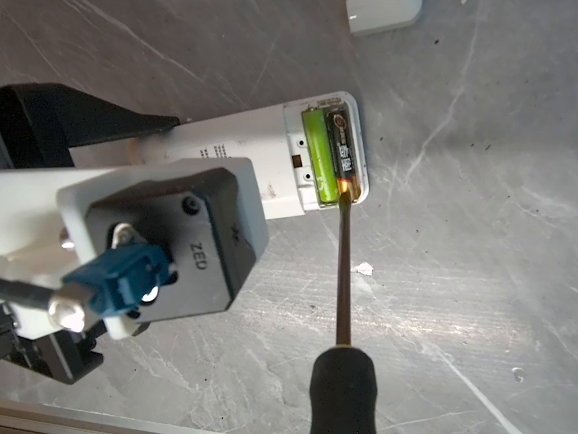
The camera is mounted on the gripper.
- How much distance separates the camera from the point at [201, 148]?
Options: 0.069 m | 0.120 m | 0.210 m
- 0.210 m
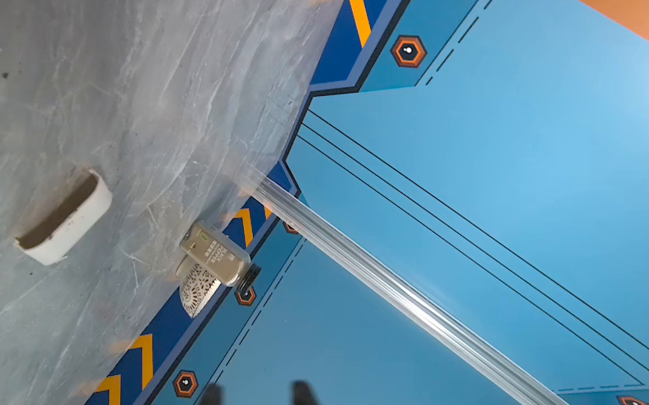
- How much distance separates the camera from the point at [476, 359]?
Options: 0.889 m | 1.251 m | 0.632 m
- 0.889 m
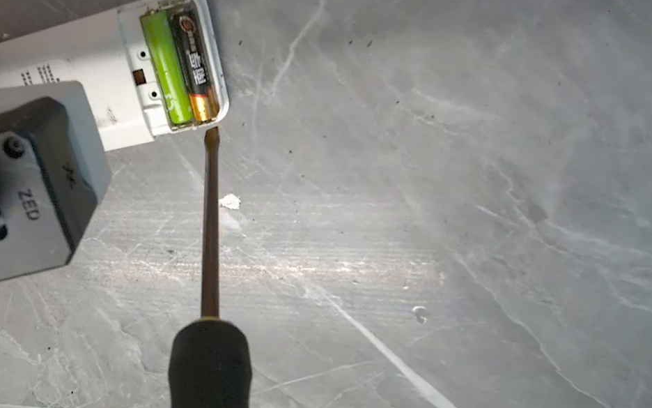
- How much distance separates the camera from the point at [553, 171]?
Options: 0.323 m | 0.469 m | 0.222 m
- 0.222 m
